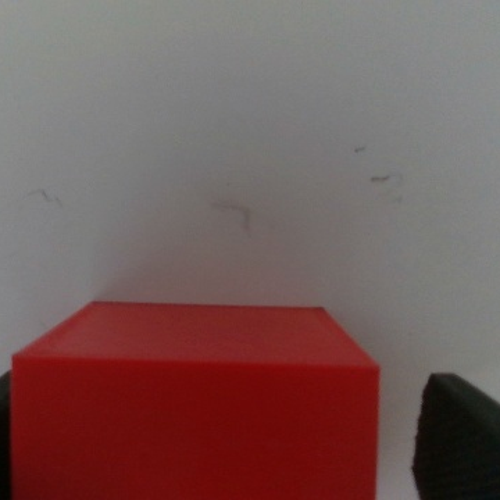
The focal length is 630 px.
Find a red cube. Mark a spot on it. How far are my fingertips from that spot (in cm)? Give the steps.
Where the fingertips would meet: at (231, 416), depth ≈ 11.9 cm
Red cube: at (185, 402), depth ≈ 9.3 cm
Ahead = object depth − fingertip depth = 9.3 − 11.9 = -2.6 cm
Right of the fingertips ≈ -0.8 cm
Down from the fingertips ≈ -0.9 cm
Distance = √(ahead² + right² + down²) = √((-2.6)² + (-0.8)² + (-0.9)²) = 2.9 cm
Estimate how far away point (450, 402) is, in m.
0.10
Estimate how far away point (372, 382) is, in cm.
9.9
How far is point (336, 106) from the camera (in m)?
0.14
